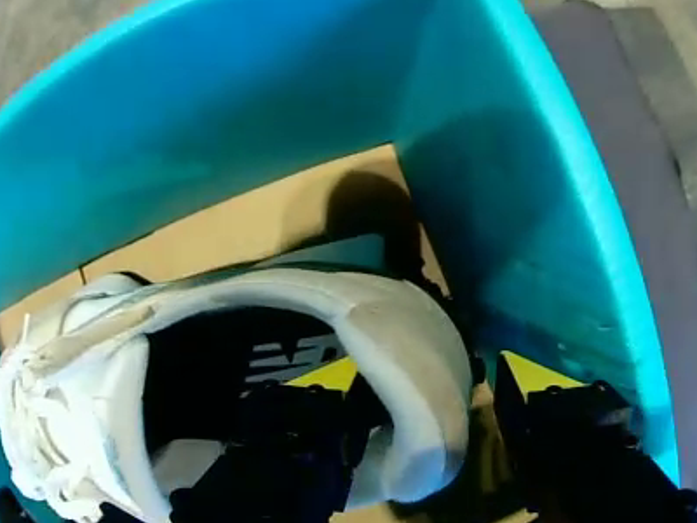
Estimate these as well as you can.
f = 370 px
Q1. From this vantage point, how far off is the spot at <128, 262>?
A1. I'd say 0.190 metres.

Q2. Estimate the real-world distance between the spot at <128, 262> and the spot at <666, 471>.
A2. Straight line: 0.256 metres.

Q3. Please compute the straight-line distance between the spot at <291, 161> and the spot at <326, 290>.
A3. ~0.094 metres

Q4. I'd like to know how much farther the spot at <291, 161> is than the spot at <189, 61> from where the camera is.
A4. About 0.096 metres further away.

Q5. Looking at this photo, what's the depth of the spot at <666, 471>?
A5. Estimated at 0.060 metres.

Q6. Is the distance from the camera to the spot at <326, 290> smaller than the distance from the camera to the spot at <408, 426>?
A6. no

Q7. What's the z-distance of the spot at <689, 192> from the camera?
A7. Close to 0.197 metres.

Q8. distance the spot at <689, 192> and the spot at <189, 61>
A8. Around 0.336 metres, point to point.

